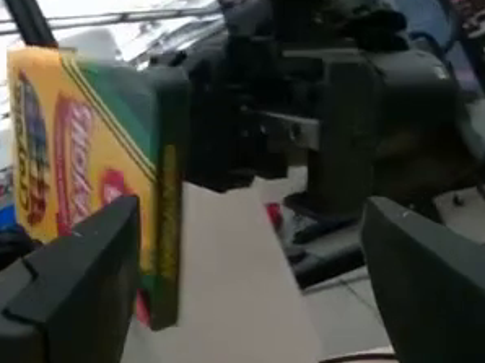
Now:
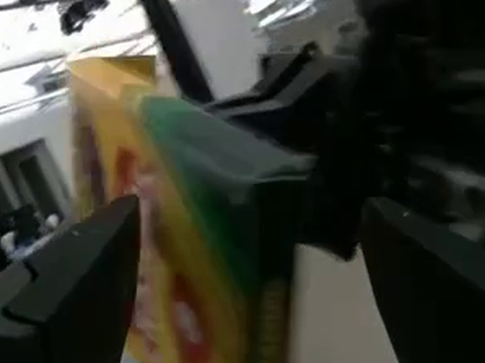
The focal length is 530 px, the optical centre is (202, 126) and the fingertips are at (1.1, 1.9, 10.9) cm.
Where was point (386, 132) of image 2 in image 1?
[244, 98]
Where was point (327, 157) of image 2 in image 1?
[200, 115]
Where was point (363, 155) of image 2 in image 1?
[230, 115]
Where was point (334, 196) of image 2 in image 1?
[206, 142]
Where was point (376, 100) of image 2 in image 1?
[237, 76]
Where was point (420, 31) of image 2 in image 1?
[265, 32]
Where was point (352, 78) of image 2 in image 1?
[220, 64]
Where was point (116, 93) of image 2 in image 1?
[51, 57]
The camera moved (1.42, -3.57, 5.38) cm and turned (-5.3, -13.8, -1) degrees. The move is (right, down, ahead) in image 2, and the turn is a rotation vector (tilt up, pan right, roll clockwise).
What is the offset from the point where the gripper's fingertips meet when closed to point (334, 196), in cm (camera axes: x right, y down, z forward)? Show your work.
Same point in image 1: (206, 142)
Lens distortion: small
With the camera's turn undone = (206, 142) rotated by (5.3, 13.8, 1) degrees = (337, 94)
Shift in y = 94 - 196 = -102 px
Pixels from centre = 94 - 126 = -32 px
Depth = (focal length · move down - pixels from centre · move ahead) / shift = (530 · (-3.57) - (-32) · 5.38) / (-102) = (-1892.1 - (-172.16)) / (-102) = -1719.94 / (-102) = 16.9 cm
Right of the camera = (x - centre x) · depth / focal length = (334 - 202) · 16.9 / 530 = 4.2 cm
Down from the camera = (y - centre y) · depth / focal length = (196 - 126) · 16.9 / 530 = 2.2 cm
From the fingertips = (right, down, depth) - fingertips = (4.2, 2.2, 16.9) - (1.1, 1.9, 10.9) = (3.1, 0.3, 6.0) cm
If I closed now, would that point be between the fingertips? no
